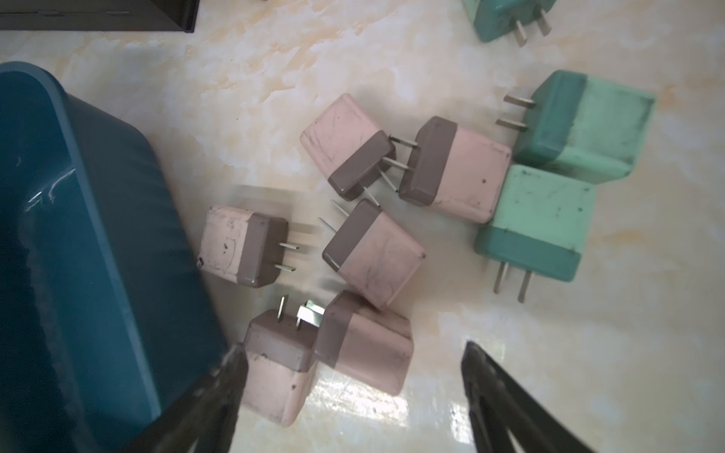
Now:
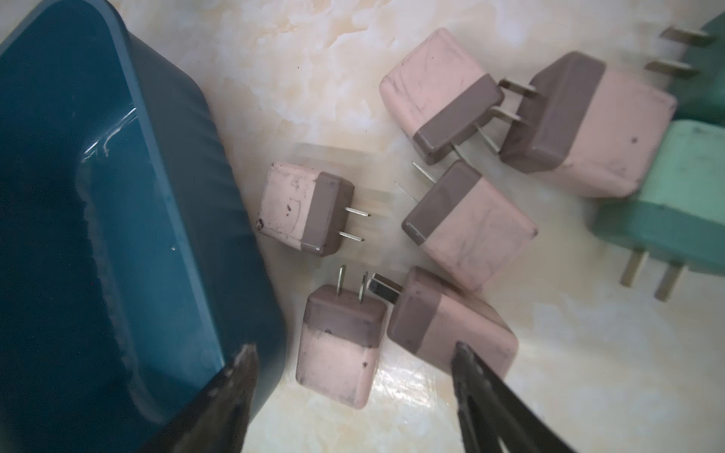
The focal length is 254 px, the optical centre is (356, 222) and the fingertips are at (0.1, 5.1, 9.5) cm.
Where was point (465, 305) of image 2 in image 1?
[374, 320]
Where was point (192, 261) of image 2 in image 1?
[127, 304]
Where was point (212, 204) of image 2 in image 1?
[151, 247]
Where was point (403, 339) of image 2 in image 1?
[324, 356]
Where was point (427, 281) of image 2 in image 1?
[345, 302]
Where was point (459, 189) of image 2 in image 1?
[364, 223]
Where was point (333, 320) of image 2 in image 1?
[270, 344]
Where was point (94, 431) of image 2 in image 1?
out of view
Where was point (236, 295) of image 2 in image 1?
[175, 330]
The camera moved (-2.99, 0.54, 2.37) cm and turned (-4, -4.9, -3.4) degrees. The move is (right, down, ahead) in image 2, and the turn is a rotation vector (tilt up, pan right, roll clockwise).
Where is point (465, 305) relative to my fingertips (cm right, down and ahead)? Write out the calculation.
Match in image 1: (374, 320)
Lens distortion: small
Without the rotation = (374, 320) rotated by (4, 4.9, 3.4) degrees = (390, 302)
Shift in x = 390 - 465 = -75 px
Pixels from centre = 390 - 356 = 34 px
Depth = (focal length * move right - pixels from centre * move ahead) / shift = (254 * (-2.99) - 34 * 2.37) / (-75) = (-759.46 - 80.58) / (-75) = -840.04 / (-75) = 11.2 cm
Right of the camera ≈ 4.8 cm
Down from the camera ≈ 3.4 cm
From the fingertips = (right, down, depth) - fingertips = (4.8, 3.4, 11.2) - (0.1, 5.1, 9.5) = (4.7, -1.7, 1.7) cm
Between the fingers? no
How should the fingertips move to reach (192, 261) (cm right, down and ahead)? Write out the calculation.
Match in image 1: (127, 304)
Lens distortion: small
Without the rotation = (127, 304) rotated by (4, 4.9, 3.4) degrees = (164, 268)
Shift in x = 164 - 192 = -28 px
Pixels from centre = 164 - 356 = -192 px
Depth = (focal length * move right - pixels from centre * move ahead) / shift = (254 * (-2.99) - (-192) * 2.37) / (-28) = (-759.46 - (-455.04)) / (-28) = -304.42 / (-28) = 10.9 cm
Right of the camera = (x - centre x) * depth / focal length = (192 - 356) * 10.9 / 254 = -7.0 cm
Down from the camera = (y - centre y) * depth / focal length = (261 - 222) * 10.9 / 254 = 1.7 cm
From the fingertips = (right, down, depth) - fingertips = (-7.0, 1.7, 10.9) - (0.1, 5.1, 9.5) = (-7.1, -3.4, 1.4) cm
Between the fingers? no
